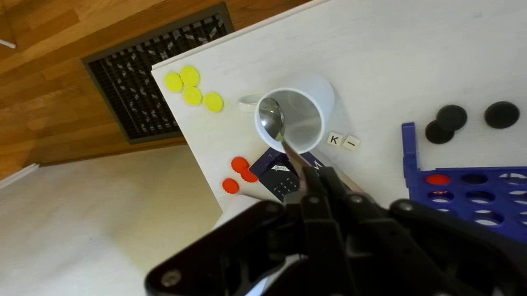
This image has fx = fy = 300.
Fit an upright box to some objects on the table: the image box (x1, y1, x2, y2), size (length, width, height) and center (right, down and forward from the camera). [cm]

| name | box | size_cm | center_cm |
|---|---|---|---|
| white mug | [238, 73, 335, 154] | [14.7, 7.8, 10.8] | [2.0, -4.0, 39.5] |

